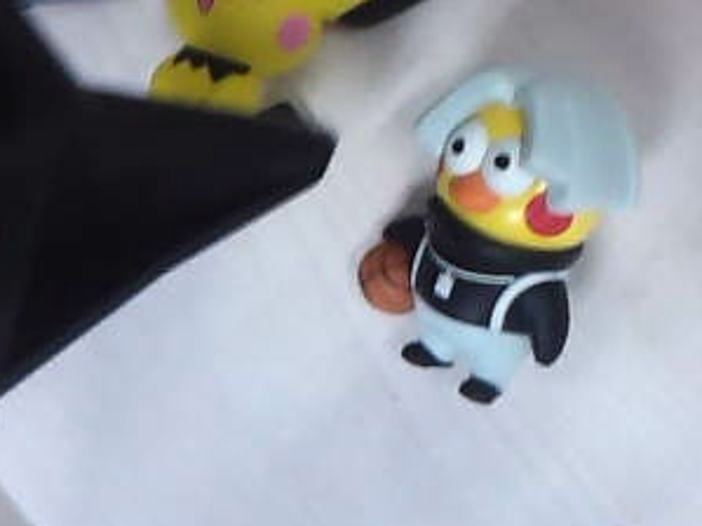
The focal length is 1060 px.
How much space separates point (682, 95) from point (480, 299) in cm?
5.9

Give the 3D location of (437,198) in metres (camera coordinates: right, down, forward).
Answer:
(0.016, -0.012, 0.199)

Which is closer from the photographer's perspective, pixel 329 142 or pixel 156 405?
pixel 329 142

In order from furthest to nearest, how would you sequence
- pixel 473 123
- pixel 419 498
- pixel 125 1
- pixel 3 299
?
pixel 125 1
pixel 419 498
pixel 473 123
pixel 3 299

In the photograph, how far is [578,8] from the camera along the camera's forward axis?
0.215 m

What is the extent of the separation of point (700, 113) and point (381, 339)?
0.080 metres

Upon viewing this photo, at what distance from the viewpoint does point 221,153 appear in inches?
7.25

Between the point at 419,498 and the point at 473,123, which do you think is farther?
the point at 419,498

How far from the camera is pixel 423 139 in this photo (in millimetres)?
194

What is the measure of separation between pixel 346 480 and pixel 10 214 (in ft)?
0.380

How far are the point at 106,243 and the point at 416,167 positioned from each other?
0.076m

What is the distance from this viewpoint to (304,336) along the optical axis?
235mm

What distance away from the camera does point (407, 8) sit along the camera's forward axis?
0.222 metres

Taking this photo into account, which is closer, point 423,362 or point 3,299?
point 3,299

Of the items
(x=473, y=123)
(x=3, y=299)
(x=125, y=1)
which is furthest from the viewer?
(x=125, y=1)

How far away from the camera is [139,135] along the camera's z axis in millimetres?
171

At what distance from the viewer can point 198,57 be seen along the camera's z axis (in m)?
0.222

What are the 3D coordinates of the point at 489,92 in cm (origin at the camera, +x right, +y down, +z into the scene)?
(2.5, -3.1, 19.0)

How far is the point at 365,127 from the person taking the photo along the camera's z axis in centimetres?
23.2

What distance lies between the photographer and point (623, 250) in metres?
0.208

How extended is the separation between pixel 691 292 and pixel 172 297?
116mm

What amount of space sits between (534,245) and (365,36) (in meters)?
0.071

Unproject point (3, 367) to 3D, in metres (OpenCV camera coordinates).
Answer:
(-0.050, 0.015, 0.158)
